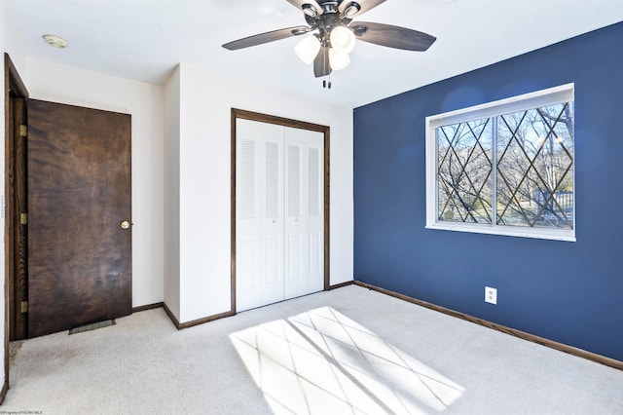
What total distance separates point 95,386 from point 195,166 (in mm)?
1780

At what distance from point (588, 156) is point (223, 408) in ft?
9.85

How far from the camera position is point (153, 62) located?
2721 mm

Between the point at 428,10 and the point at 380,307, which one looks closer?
the point at 428,10

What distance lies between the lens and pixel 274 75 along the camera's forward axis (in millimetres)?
3012

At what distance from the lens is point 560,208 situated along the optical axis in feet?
8.23

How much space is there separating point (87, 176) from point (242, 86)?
168 cm

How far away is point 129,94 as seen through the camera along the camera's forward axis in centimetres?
312

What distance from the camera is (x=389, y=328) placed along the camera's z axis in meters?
2.78

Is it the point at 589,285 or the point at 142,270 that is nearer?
the point at 589,285

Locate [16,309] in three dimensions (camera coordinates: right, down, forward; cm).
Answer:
(-243, 84, 254)

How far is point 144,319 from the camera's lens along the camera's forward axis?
2990mm

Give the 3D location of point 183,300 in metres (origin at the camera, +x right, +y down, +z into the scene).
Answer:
(-1.16, 0.84, 2.80)

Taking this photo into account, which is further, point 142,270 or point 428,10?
point 142,270

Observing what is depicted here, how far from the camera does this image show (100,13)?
2.02 metres

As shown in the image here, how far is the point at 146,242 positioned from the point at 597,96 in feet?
13.4

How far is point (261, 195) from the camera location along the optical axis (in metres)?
3.30

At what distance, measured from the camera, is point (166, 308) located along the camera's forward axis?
315 centimetres

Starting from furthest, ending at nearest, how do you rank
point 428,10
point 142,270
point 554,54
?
point 142,270, point 554,54, point 428,10

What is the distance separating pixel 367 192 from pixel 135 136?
269 cm

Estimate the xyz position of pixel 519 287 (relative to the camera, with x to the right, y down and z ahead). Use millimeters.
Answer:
(1778, 687, 2648)

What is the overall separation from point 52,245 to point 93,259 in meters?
0.34

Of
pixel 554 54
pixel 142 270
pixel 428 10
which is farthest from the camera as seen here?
pixel 142 270
